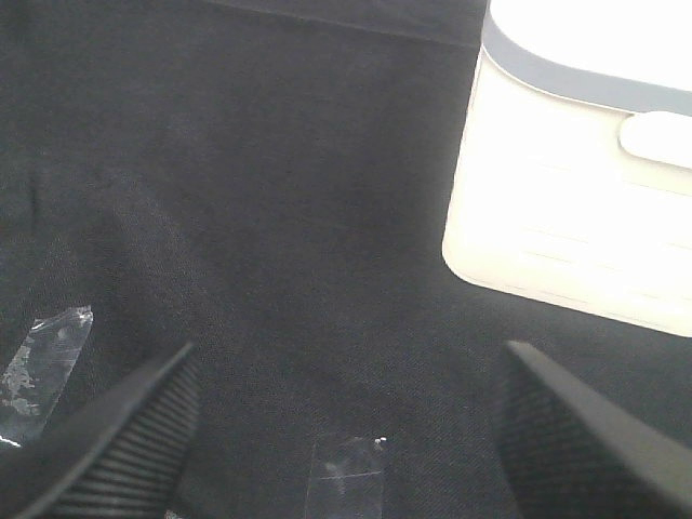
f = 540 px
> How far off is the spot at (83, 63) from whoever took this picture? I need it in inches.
21.5 inches, roughly.
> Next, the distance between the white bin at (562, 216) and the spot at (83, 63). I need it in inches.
My estimate is 18.8 inches.
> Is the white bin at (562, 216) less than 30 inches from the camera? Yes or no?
Yes.
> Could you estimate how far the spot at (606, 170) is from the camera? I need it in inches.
11.8 inches, roughly.
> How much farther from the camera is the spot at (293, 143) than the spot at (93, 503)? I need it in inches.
It's 16.9 inches deeper.
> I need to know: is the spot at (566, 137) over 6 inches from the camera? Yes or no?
Yes.
